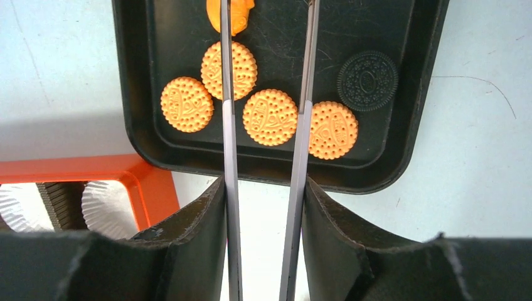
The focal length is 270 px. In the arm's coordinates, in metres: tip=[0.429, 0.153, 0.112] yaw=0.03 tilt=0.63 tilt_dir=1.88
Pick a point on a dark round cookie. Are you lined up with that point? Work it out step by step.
Dark round cookie: at (367, 80)
Going straight down, the gripper lands at: (286, 141)
Error right in the picture: about 0.061 m
Error up in the picture: about 0.051 m
Picture right, in the arm's axes = (cos(yaw), sin(yaw)) = (cos(0.03), sin(0.03)) = (1.000, 0.030)
Picture up, in the arm's axes = (-sin(yaw), cos(yaw)) = (-0.030, 1.000)
Move = error right * picture right + error up * picture up = 0.061 * (1.000, 0.030) + 0.051 * (-0.030, 1.000) = (0.059, 0.053) m
Goal = tip + move = (0.429, 0.153) + (0.059, 0.053) = (0.488, 0.206) m
Length of the move = sqrt(0.059^2 + 0.053^2) = 0.079 m
Lined up (within 0.02 m)? 0.079 >= 0.02, so no
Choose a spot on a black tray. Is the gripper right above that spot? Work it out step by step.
Black tray: at (163, 37)
Going straight down, the gripper lands at: (286, 141)
Error right in the picture: about -0.109 m
Error up in the picture: about 0.085 m
Picture right, in the arm's axes = (cos(yaw), sin(yaw)) = (cos(0.03), sin(0.03)) = (1.000, 0.030)
Picture up, in the arm's axes = (-sin(yaw), cos(yaw)) = (-0.030, 1.000)
Move = error right * picture right + error up * picture up = -0.109 * (1.000, 0.030) + 0.085 * (-0.030, 1.000) = (-0.112, 0.082) m
Goal = tip + move = (0.429, 0.153) + (-0.112, 0.082) = (0.317, 0.235) m
Length of the move = sqrt((-0.112)^2 + 0.082^2) = 0.139 m
Lined up (within 0.02 m)? 0.139 >= 0.02, so no
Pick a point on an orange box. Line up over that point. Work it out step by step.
Orange box: at (147, 179)
Going straight down, the gripper lands at: (286, 141)
Error right in the picture: about -0.118 m
Error up in the picture: about -0.033 m
Picture right, in the arm's axes = (cos(yaw), sin(yaw)) = (cos(0.03), sin(0.03)) = (1.000, 0.030)
Picture up, in the arm's axes = (-sin(yaw), cos(yaw)) = (-0.030, 1.000)
Move = error right * picture right + error up * picture up = -0.118 * (1.000, 0.030) + (-0.033) * (-0.030, 1.000) = (-0.117, -0.037) m
Goal = tip + move = (0.429, 0.153) + (-0.117, -0.037) = (0.312, 0.116) m
Length of the move = sqrt((-0.117)^2 + (-0.037)^2) = 0.123 m
Lined up already (within 0.02 m)? 0.123 >= 0.02, so no
